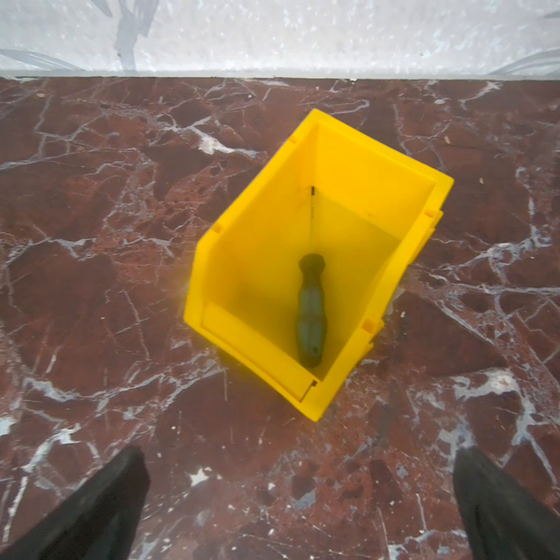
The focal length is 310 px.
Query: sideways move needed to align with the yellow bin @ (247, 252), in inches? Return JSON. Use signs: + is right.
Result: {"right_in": -1.8}
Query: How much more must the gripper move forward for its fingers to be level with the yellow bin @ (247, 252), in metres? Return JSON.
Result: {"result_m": 0.181}
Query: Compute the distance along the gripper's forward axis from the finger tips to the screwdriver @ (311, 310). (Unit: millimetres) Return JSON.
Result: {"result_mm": 146}
